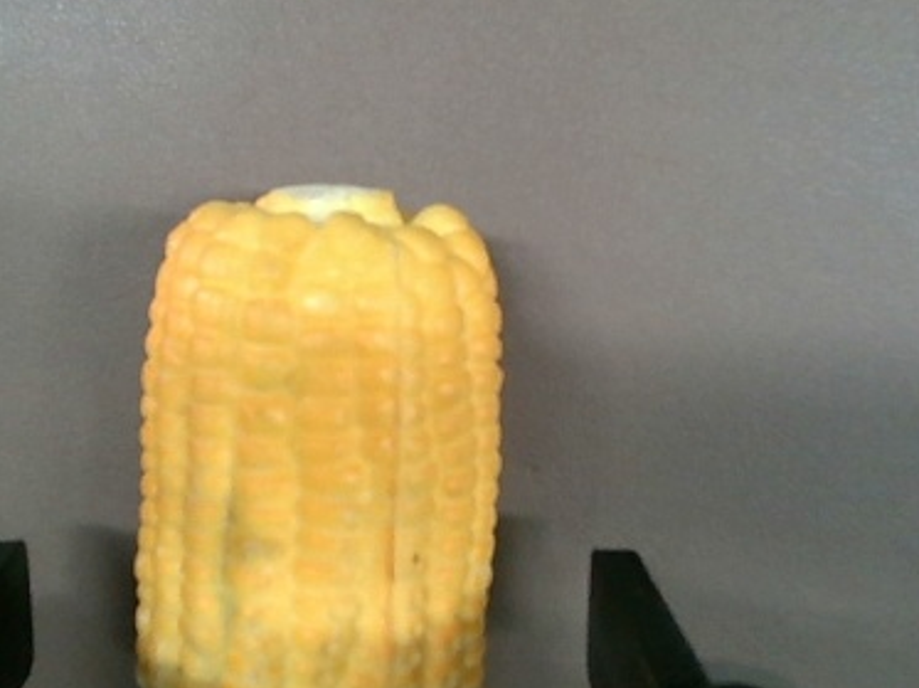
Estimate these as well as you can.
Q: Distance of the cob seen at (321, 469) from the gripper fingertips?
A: 53 mm
